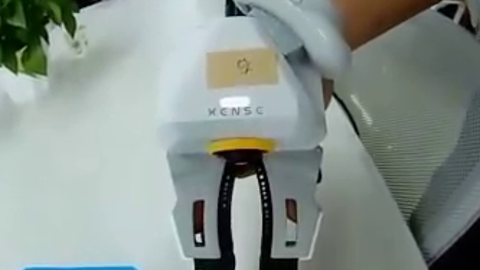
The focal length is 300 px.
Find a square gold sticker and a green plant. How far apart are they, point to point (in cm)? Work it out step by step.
Square gold sticker: at (229, 68), depth ≈ 13.3 cm
Green plant: at (12, 7), depth ≈ 40.4 cm
Offset in the image plane ≈ 49.2 cm
Depth offset = 40.4 - 13.3 = 27.1 cm
Straight-line distance = sqrt(offset in the image plane^2 + depth offset^2) = sqrt(49.2^2 + 27.1^2) = 56.2 cm
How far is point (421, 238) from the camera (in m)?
0.242
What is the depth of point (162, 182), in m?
0.340
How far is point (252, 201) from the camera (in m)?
0.305
